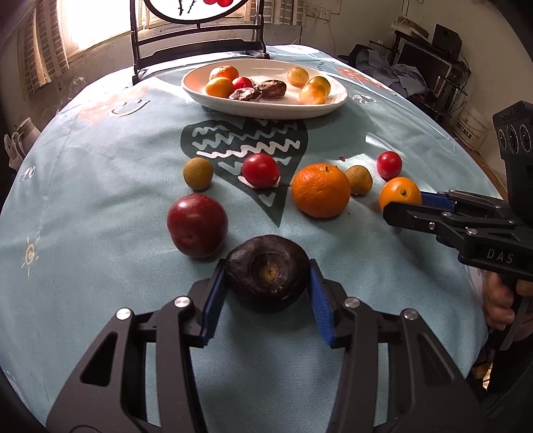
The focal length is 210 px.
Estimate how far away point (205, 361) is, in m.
0.090
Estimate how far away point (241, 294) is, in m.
0.101
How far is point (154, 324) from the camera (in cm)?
6.4
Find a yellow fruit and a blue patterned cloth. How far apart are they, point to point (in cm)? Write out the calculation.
Yellow fruit: pixel (197, 169), depth ≈ 15.1 cm
Blue patterned cloth: pixel (145, 139), depth ≈ 20.1 cm
Difference across the image ≈ 10.4 cm
Depth difference = 20.1 − 15.1 = 5.0 cm
Distance = √(difference across the image² + depth difference²) = √(10.4² + 5.0²) = 11.5 cm
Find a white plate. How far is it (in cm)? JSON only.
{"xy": [258, 69], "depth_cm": 34.2}
